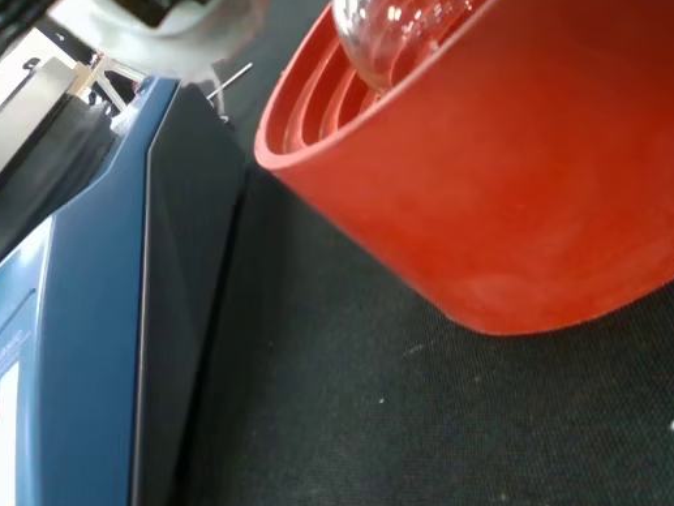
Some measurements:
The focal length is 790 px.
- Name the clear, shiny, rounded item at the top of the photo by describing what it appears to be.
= A round-bottomed glass vessel
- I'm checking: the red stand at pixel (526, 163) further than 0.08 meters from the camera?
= Yep.
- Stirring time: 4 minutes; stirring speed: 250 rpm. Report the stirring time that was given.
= The stirring time is 4 minutes.
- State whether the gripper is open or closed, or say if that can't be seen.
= Can't tell; its jaws aren't clearly visible
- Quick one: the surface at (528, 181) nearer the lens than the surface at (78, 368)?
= Yep.
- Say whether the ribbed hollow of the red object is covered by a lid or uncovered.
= Uncovered, no lid
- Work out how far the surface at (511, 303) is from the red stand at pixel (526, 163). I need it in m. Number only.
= 0.029
